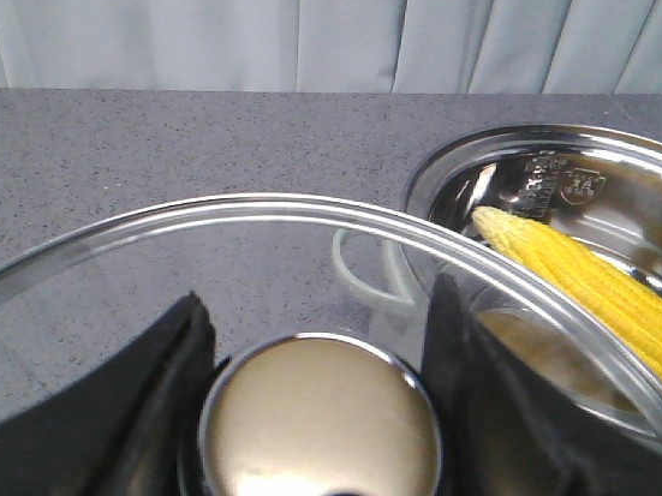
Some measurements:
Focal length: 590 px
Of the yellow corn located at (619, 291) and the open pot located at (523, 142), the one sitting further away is the open pot.
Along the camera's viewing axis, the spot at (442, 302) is 12.0 cm out.
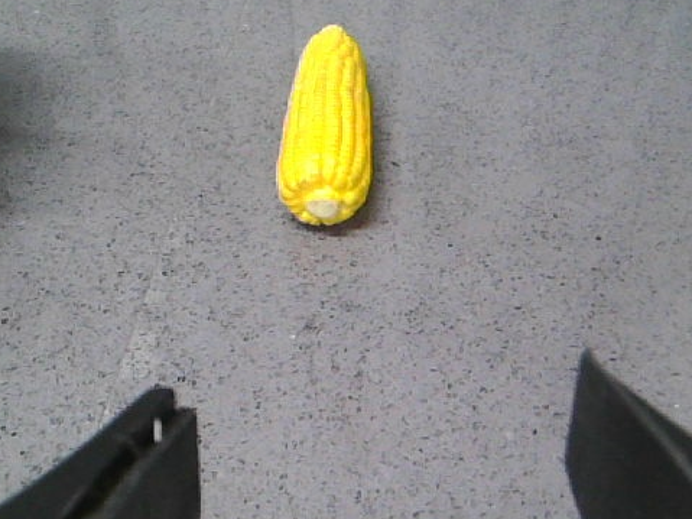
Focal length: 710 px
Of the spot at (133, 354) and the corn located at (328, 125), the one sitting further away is the corn located at (328, 125).
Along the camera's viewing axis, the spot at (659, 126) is 46.7 cm out.
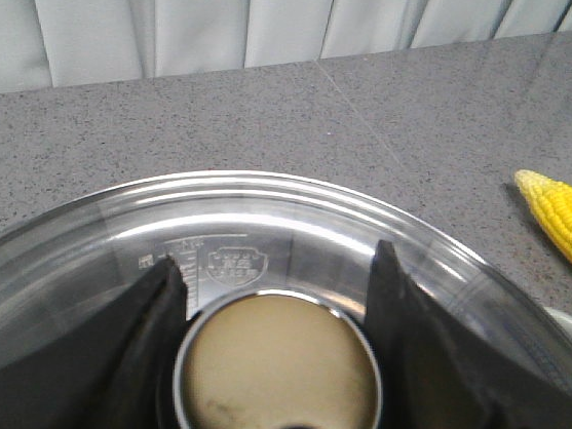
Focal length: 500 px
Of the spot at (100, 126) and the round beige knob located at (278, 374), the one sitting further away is the spot at (100, 126).
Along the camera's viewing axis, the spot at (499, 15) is 64.1 cm out.
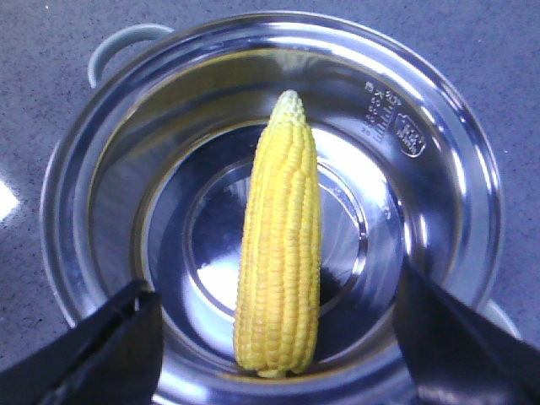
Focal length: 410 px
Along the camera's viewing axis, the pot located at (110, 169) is 24.6 cm out.
